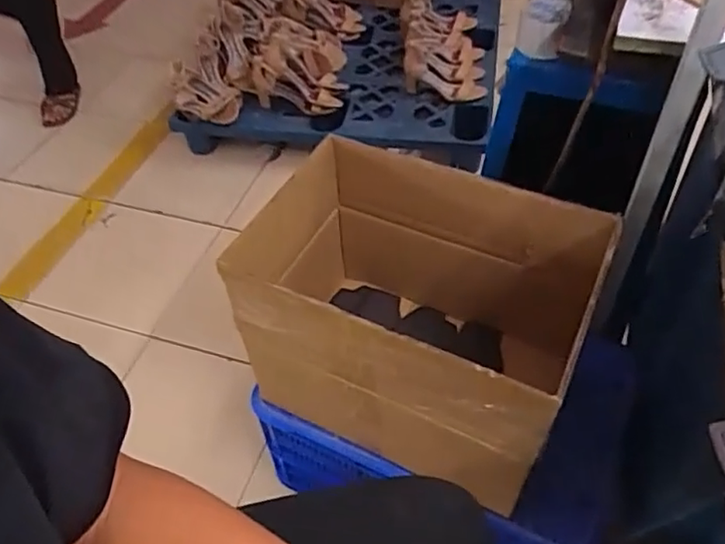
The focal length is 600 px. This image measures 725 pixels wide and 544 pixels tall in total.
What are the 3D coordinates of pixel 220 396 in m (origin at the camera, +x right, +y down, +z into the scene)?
(-0.322, 0.284, 1.370)

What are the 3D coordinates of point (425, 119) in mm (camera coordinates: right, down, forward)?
(190, -459, 1822)

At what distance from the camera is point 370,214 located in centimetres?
103.7

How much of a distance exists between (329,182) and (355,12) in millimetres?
1527

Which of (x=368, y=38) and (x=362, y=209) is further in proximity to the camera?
(x=368, y=38)

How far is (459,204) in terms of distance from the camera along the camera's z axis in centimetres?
92.1

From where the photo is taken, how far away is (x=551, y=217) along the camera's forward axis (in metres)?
0.862

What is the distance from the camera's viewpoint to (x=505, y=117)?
112.7cm

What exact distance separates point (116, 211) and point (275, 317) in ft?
4.045

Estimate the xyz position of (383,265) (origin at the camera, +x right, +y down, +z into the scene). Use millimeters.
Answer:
(38, -11, 1113)

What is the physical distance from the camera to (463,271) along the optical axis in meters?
1.025

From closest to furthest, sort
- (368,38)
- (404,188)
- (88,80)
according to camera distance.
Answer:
(404,188) → (368,38) → (88,80)

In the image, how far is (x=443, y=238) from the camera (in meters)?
0.995

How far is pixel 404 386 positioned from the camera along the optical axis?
2.473 ft

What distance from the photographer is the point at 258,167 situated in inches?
76.04

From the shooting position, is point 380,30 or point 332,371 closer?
point 332,371

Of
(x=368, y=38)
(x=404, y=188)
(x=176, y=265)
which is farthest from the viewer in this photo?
(x=368, y=38)

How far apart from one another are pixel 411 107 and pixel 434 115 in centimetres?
8.9

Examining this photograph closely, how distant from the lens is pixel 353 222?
3.514 feet

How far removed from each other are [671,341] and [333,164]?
2.059 feet

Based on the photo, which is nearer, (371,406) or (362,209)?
(371,406)

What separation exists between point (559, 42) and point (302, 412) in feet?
2.279

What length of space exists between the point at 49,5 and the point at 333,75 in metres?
1.109
